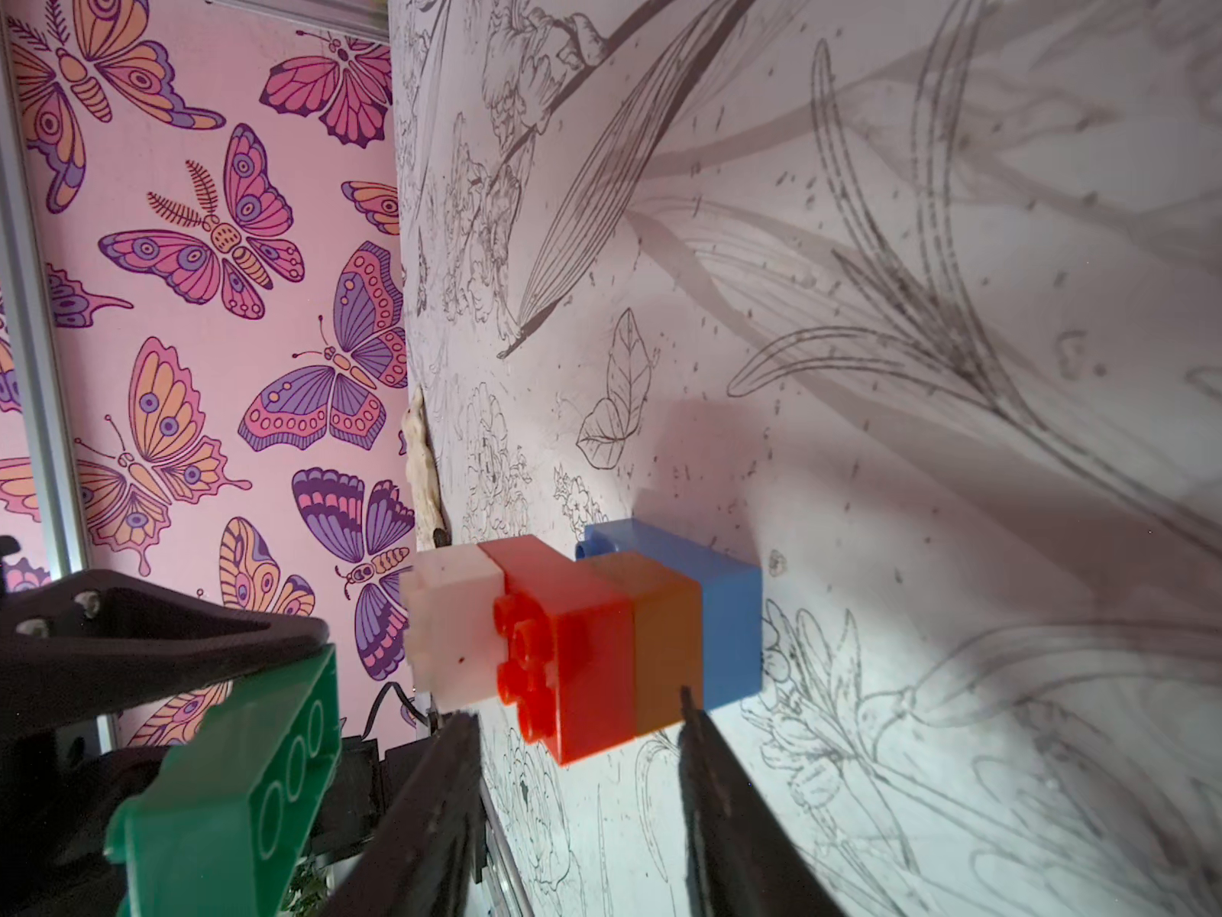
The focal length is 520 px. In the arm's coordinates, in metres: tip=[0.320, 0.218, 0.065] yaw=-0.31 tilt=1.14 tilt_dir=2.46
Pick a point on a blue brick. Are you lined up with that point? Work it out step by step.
Blue brick: pixel (728, 581)
Spot straight below the gripper: (807, 667)
Gap right in the picture: about -0.015 m
Gap up in the picture: about 0.016 m
Picture right, in the arm's axes = (cos(yaw), sin(yaw)) = (cos(-0.31), sin(-0.31)) = (0.952, -0.305)
Picture up, in the arm's axes = (-sin(yaw), cos(yaw)) = (0.305, 0.952)
Move = gap right * picture right + gap up * picture up = -0.015 * (0.952, -0.305) + 0.016 * (0.305, 0.952) = (-0.009, 0.020) m
Goal = tip + move = (0.320, 0.218) + (-0.009, 0.020) = (0.311, 0.238) m
Distance to move = sqrt((-0.009)^2 + 0.020^2) = 0.022 m
Lined up (within 0.02 m)? 0.022 >= 0.02, so no
